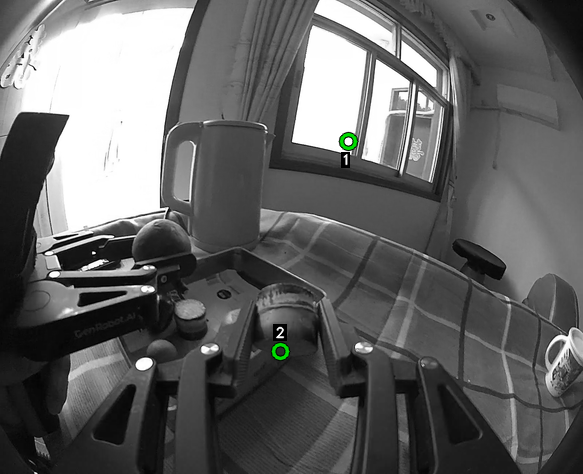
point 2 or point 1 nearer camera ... Point 2
